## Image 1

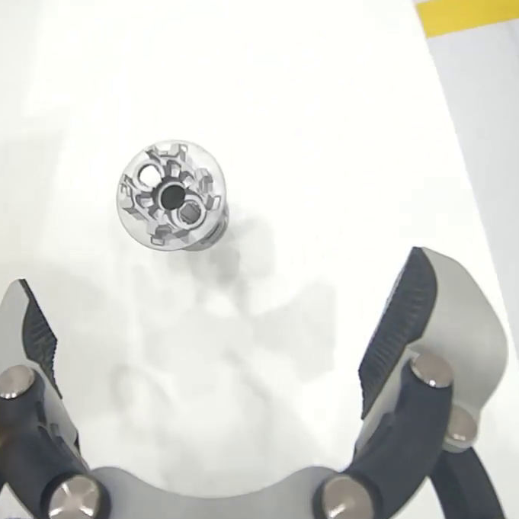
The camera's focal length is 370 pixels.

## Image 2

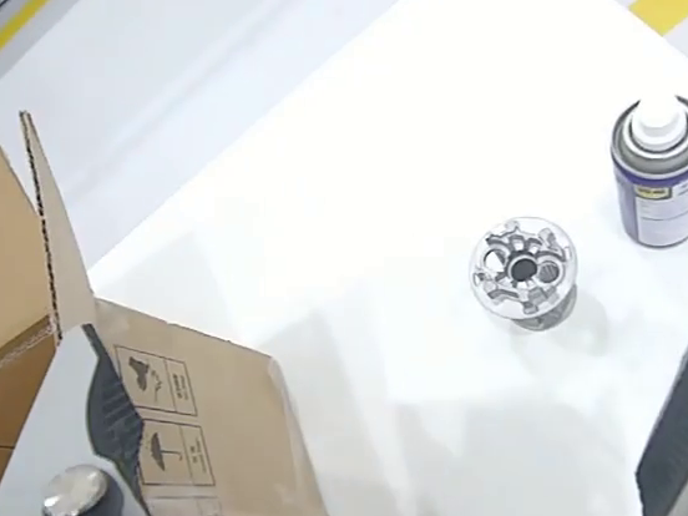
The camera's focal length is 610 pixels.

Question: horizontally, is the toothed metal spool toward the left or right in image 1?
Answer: left

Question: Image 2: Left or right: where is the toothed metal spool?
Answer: right

